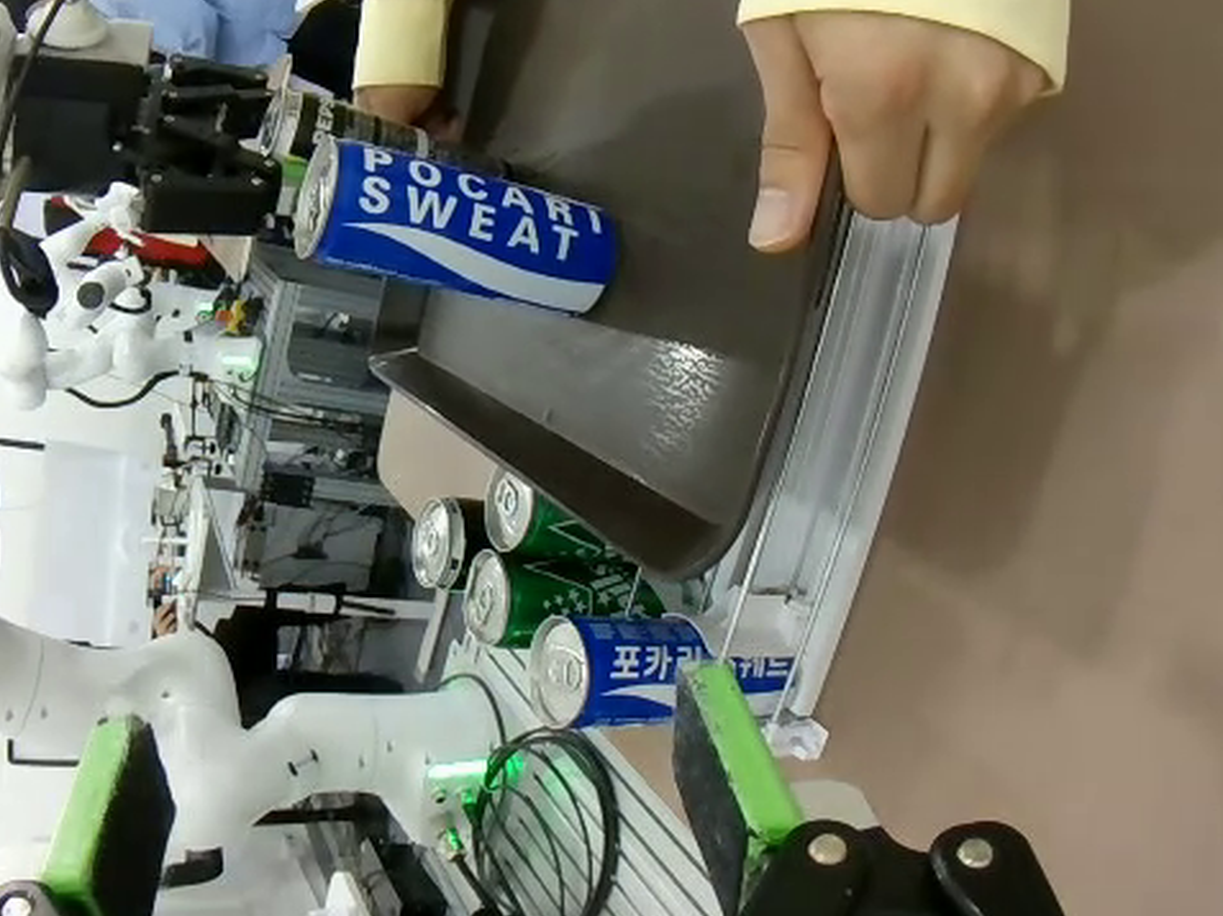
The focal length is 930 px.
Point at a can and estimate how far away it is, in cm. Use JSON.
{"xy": [426, 221], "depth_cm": 37.7}
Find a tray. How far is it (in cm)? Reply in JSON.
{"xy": [598, 62], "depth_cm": 44.7}
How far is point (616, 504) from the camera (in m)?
0.39
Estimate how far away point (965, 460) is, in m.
0.39
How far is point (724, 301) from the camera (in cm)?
35.3
